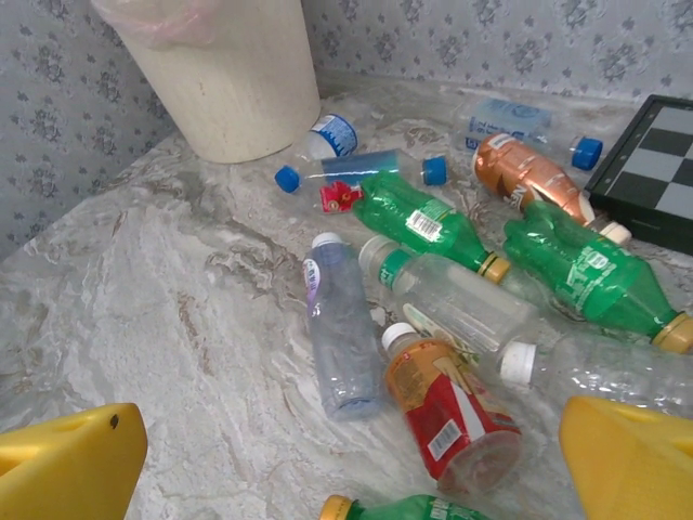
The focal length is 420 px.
> Is the checkerboard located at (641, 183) beyond where the jaws end up after a 50 centimetres advance along their pointing direction? Reply YES or NO.
NO
> Is the blue-labelled bottle located at (350, 365) beyond where the jaws end up after a 11 centimetres advance along their pointing direction? Reply YES or NO.
YES
> Is the green bottle located at (592, 275) beyond where the jaws end up after a 13 centimetres advance along their pointing direction? Reply YES or NO.
YES
> Relative to my fingertips, how far to the side is the green bottle located at (592, 275)? No need to be exact.
Right by 18 centimetres
